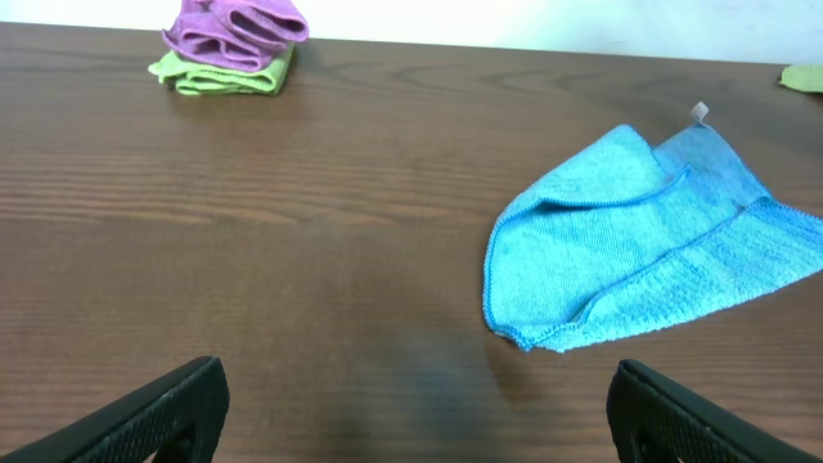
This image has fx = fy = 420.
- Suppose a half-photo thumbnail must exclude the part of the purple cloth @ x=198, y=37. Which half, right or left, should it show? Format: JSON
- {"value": "right"}
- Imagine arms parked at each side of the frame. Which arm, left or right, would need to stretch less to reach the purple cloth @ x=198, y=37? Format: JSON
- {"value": "left"}
